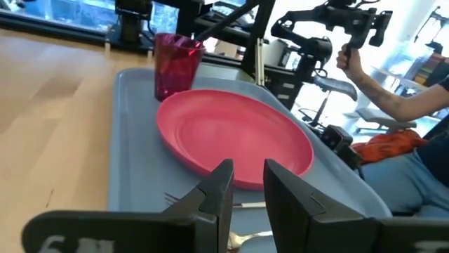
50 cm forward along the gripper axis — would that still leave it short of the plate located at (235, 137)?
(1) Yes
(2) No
2
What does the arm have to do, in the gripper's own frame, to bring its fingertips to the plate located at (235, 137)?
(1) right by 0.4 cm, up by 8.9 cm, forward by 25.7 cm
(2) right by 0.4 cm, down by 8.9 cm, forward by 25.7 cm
2
